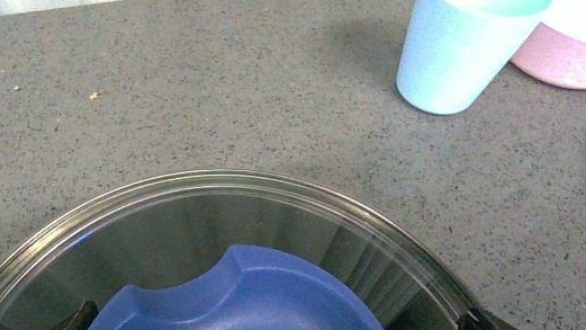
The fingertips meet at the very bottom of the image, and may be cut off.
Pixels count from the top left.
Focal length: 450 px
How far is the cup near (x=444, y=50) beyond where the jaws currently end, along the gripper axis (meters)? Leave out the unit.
0.212
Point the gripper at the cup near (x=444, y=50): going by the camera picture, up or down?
up
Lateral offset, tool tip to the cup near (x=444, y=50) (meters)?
right by 0.120
